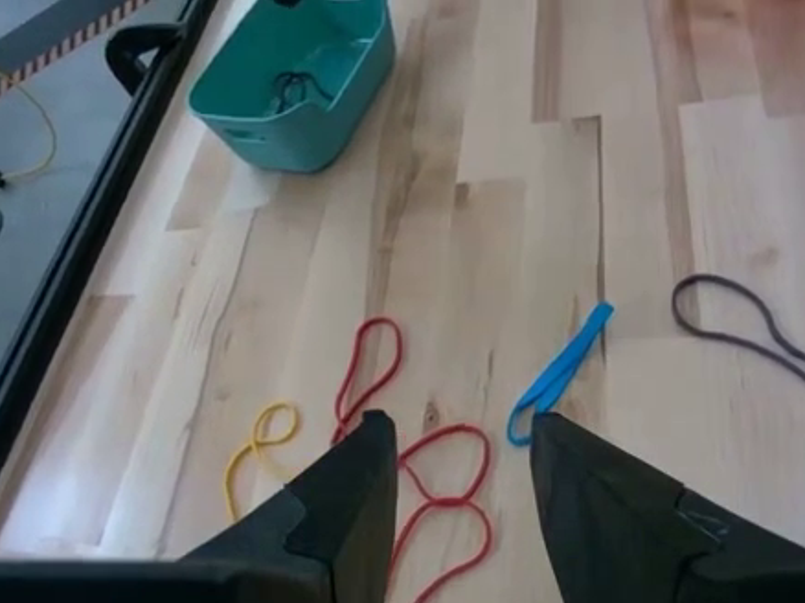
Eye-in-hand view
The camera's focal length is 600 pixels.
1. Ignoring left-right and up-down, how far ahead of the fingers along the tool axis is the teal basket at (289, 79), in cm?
Something like 41.0 centimetres.
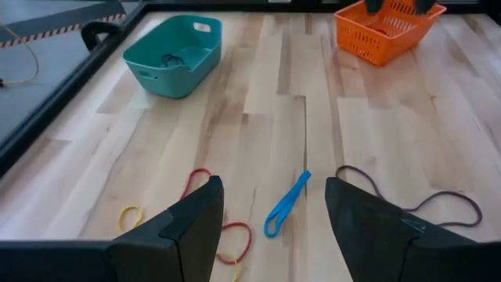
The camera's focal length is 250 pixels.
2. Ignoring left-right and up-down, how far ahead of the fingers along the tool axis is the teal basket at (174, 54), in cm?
Something like 37.8 centimetres.
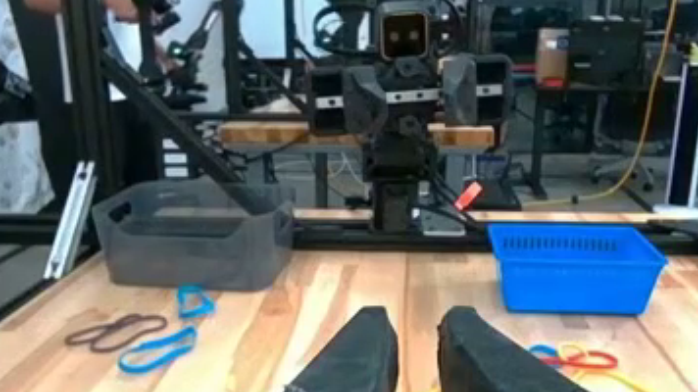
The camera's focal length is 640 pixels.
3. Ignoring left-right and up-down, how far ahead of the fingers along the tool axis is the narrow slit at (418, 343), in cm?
Something like 37.6 centimetres.
